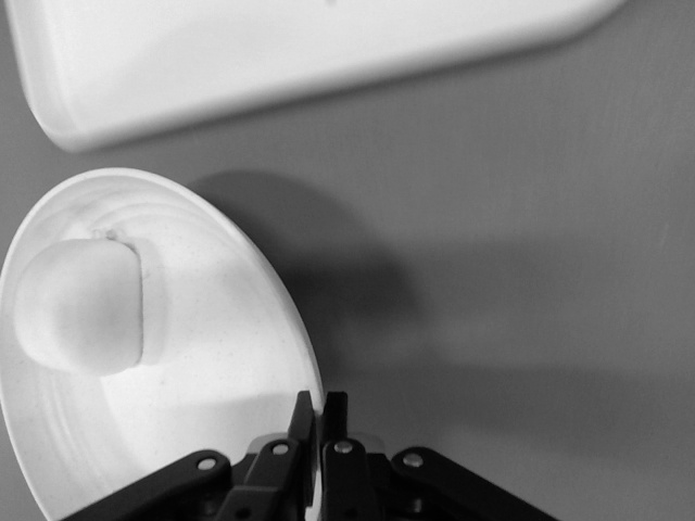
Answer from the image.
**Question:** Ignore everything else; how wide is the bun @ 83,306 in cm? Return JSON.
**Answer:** {"estimate_cm": 5.9}

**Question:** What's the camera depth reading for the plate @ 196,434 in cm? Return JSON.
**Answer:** {"estimate_cm": 20.0}

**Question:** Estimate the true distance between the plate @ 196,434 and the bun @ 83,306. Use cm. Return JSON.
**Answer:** {"estimate_cm": 8.1}

